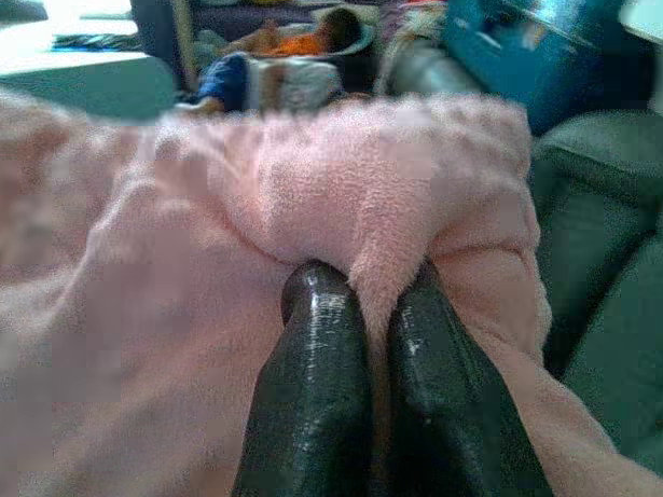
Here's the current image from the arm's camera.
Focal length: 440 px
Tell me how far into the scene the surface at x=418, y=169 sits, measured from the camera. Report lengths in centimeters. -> about 9.0 cm
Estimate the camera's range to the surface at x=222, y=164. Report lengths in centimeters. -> about 12.3 cm
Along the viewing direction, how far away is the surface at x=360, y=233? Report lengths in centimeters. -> about 8.0 cm
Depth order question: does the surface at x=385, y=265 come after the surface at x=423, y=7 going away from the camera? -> no
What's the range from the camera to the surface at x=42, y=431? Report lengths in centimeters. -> about 9.7 cm
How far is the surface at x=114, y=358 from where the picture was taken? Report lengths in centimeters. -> about 10.2 cm
